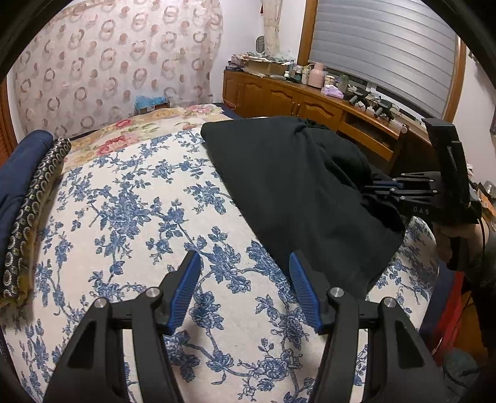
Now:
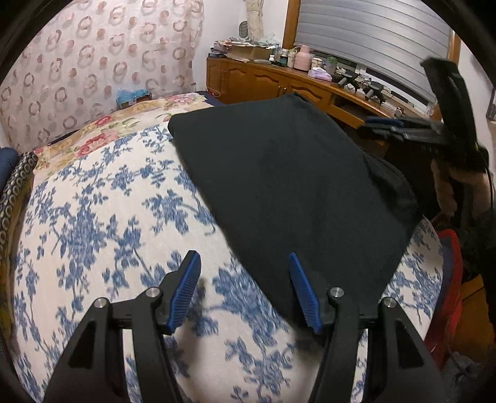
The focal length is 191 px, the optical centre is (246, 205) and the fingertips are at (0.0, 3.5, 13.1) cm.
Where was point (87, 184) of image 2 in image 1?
[127, 172]
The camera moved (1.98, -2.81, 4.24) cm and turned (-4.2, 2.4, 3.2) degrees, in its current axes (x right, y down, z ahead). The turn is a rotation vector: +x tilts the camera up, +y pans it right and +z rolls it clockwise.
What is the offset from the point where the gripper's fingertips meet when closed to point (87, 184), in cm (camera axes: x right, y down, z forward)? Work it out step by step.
In image 1: (127, 172)
Lens distortion: too large to triangulate
Estimated depth ~ 18.0 cm
Right of the camera ~ -20.3 cm
Down from the camera ~ -2.7 cm
From the fingertips = (right, down, depth) - fingertips = (-20.3, -2.7, 18.0) - (0.0, 3.5, 13.1) = (-20.3, -6.2, 4.9) cm
Is that point where the fingertips would close? no
